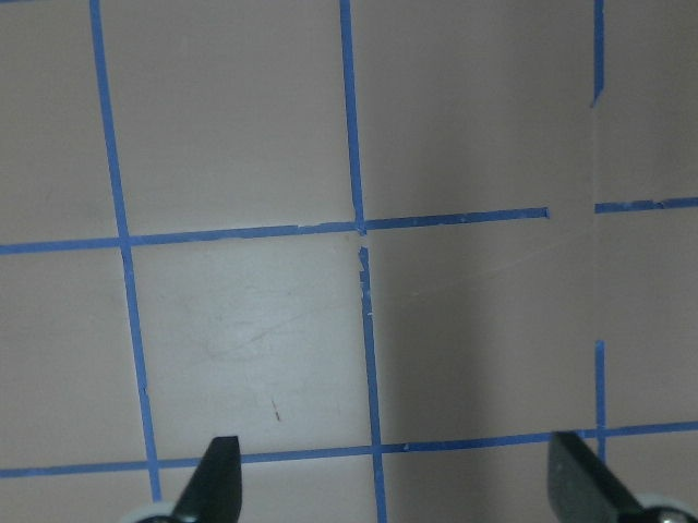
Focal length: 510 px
**Question:** Given 300 millimeters, is the spot at pixel 16,335 nearer the camera than that?
a) No
b) Yes
**Answer:** a)

**Question:** Tell me if the spot at pixel 29,423 is beyond 700 millimeters from the camera.
a) No
b) Yes
**Answer:** a)

**Question:** How far is the spot at pixel 295,403 from me, looking through this camera?
a) 937 millimeters
b) 535 millimeters
**Answer:** b)

**Question:** how far away is the spot at pixel 166,241 from the camera in this shot
a) 512 millimeters
b) 280 millimeters
c) 153 millimeters
**Answer:** a)

